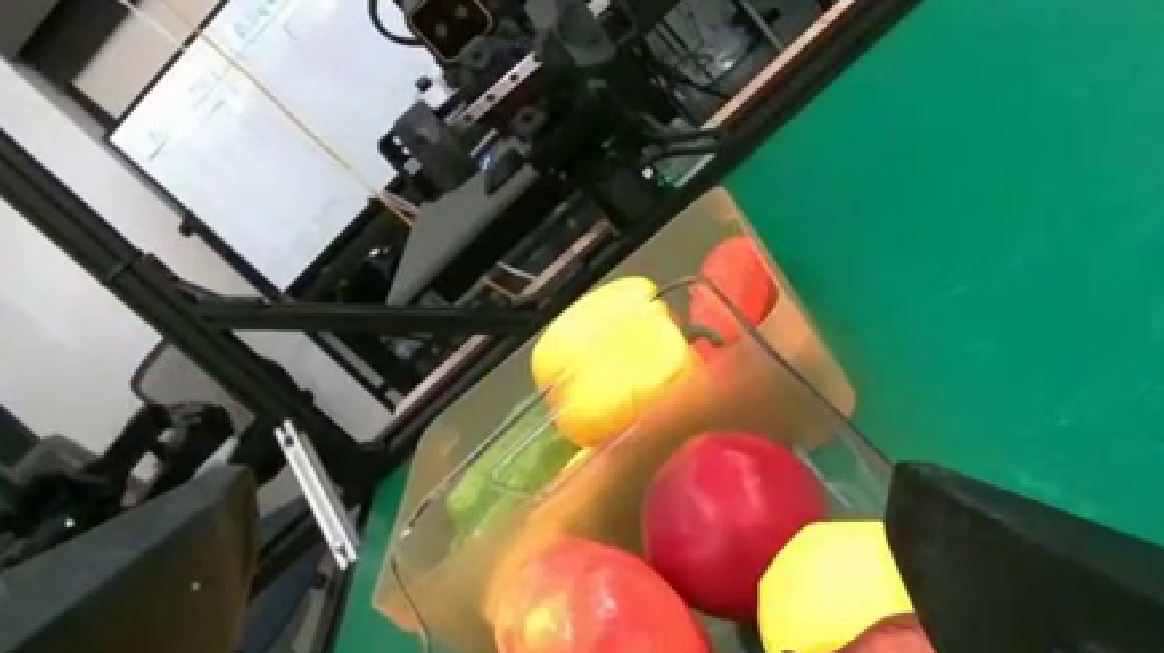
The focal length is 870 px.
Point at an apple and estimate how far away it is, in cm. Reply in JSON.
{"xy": [737, 493], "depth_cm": 30.7}
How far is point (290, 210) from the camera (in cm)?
340.8
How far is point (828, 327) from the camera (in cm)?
44.4
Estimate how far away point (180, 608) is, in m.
0.086
